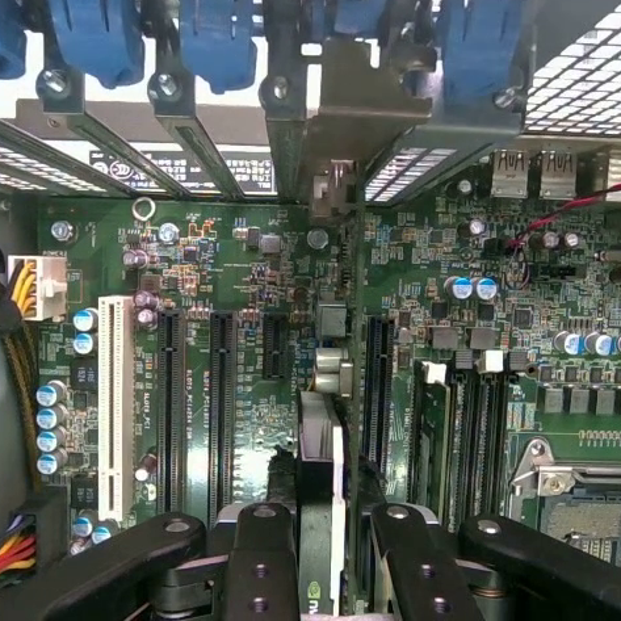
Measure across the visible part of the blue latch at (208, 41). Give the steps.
Physical size ≈ 1.1 cm
Edge pixels: (182, 43), (252, 40)
Size in the image = √((252 − 182)² + (43 − 40)²) = 70 px
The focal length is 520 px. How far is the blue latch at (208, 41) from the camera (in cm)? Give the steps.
Distance from the camera = focal length × physical size ÷ size in the image = 520 × 1.1 ÷ 70 = 8.2 cm
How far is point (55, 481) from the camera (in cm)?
20.7
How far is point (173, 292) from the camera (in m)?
0.204
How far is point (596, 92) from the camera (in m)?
0.127
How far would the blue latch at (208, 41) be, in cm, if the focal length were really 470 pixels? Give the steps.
Distance from the camera = focal length × physical size ÷ size in the image = 470 × 1.1 ÷ 70 = 7.4 cm
